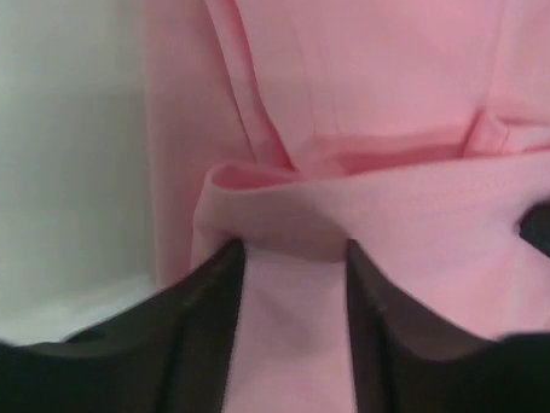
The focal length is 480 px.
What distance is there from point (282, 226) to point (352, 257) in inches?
1.02

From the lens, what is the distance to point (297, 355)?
0.169m

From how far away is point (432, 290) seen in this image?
7.09 inches

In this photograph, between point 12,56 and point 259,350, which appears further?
point 259,350

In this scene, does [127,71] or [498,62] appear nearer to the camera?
[127,71]

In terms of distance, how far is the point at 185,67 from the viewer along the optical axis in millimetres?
129

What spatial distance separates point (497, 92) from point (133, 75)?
0.427 feet

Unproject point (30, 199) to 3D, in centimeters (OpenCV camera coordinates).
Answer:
(-6.3, -0.2, 12.7)

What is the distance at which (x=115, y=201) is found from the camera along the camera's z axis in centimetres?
13.6

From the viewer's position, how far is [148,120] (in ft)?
0.430

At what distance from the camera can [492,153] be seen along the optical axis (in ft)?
0.551

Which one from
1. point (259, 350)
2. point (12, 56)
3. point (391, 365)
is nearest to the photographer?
point (391, 365)

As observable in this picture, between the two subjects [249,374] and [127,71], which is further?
[249,374]

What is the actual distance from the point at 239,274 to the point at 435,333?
0.233 feet

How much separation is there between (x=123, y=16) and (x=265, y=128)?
4.8 centimetres

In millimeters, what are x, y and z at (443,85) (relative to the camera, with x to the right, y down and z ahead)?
(59, -43, 162)

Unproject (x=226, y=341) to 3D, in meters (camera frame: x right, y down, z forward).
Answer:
(-0.012, 0.033, 0.119)

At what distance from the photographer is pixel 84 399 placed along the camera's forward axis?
5.2cm

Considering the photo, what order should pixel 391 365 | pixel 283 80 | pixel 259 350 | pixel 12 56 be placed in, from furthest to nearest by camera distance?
pixel 259 350
pixel 283 80
pixel 12 56
pixel 391 365

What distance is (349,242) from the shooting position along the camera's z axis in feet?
0.468

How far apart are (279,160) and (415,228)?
0.053m

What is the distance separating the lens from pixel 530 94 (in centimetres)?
18.0

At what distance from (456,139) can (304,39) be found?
0.070m
